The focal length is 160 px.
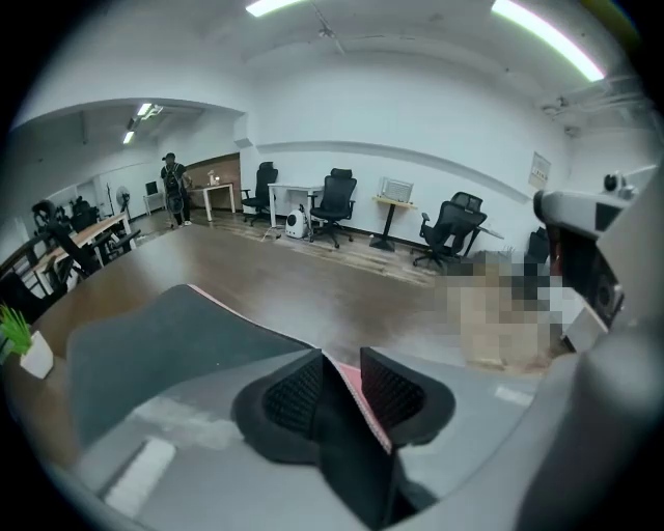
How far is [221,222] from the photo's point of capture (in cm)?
264.0

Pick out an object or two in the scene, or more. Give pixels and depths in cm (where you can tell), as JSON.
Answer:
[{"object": "white desk", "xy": [206, 204], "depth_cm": 252.4}, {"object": "person", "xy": [170, 185]}]

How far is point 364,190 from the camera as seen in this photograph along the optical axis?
7.393ft

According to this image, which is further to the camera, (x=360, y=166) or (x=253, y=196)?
(x=253, y=196)

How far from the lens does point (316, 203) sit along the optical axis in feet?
8.05

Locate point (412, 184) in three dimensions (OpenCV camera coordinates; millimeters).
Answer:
(940, -1064, 1674)

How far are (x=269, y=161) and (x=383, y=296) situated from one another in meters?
3.25

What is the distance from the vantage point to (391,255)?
2.11 meters

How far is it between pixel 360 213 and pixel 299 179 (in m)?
1.22

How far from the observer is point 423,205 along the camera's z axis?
207.4 cm

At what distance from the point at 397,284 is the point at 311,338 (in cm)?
17.5

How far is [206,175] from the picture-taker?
9.294ft

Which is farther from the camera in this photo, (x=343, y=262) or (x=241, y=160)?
(x=241, y=160)

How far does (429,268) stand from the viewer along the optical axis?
1.94m

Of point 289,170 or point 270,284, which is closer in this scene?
point 270,284

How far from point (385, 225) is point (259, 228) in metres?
2.08

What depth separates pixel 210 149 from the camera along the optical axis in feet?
7.90

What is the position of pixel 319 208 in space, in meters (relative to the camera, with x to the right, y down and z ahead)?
(-0.248, -0.875, 2.139)
